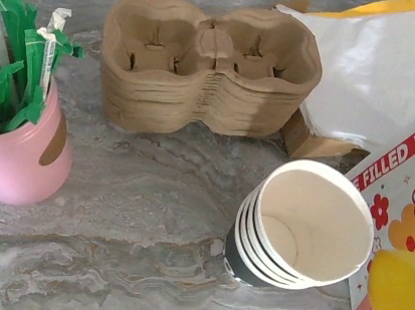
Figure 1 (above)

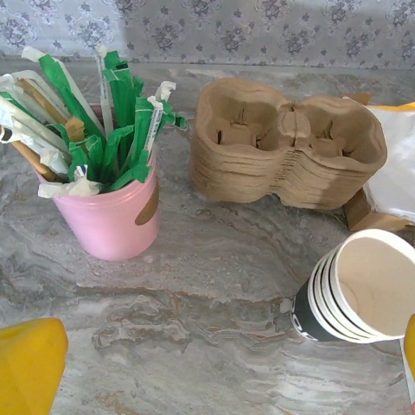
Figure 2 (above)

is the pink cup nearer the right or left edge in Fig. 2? left
